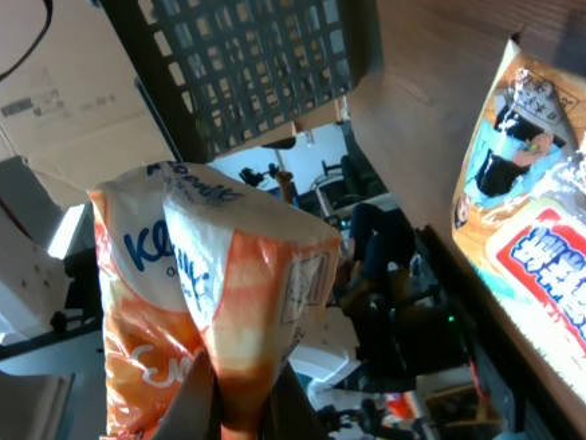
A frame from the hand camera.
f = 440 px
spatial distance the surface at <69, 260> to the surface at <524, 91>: 32.6 cm
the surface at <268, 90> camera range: 52.9 cm
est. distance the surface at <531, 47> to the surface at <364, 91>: 41.3 cm
